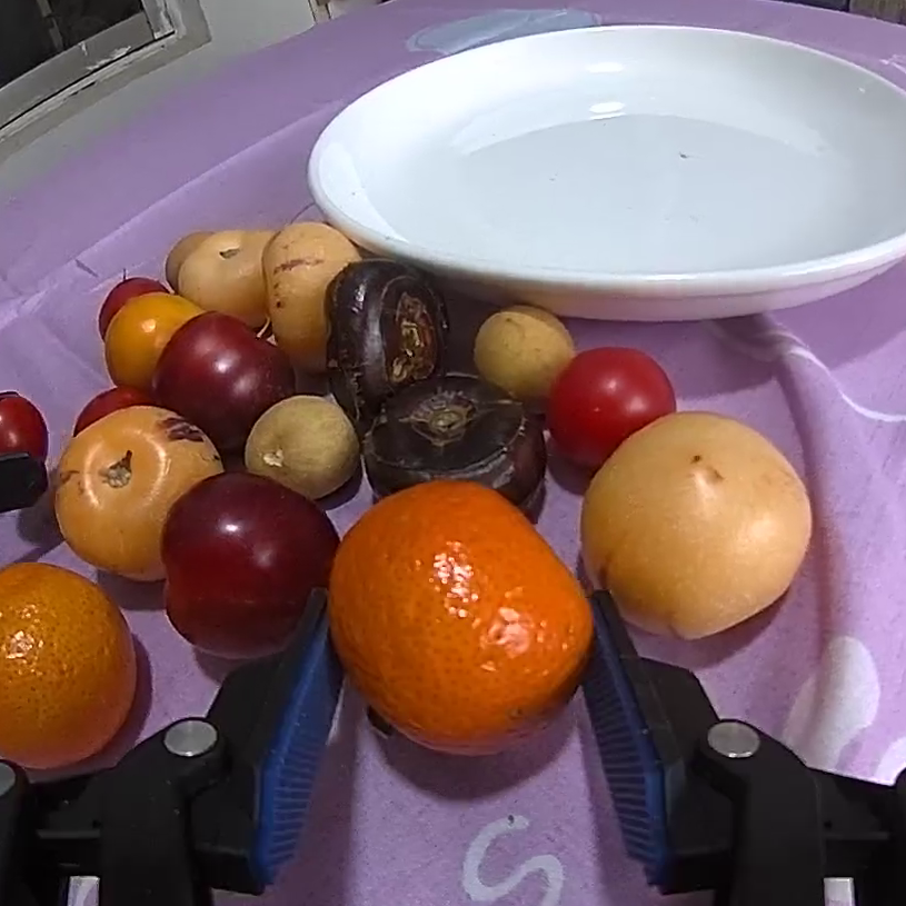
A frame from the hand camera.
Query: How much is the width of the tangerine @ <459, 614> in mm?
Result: 41 millimeters.
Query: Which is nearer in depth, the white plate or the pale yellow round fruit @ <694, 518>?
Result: The pale yellow round fruit.
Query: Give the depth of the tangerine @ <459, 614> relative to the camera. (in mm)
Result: 104 millimeters.
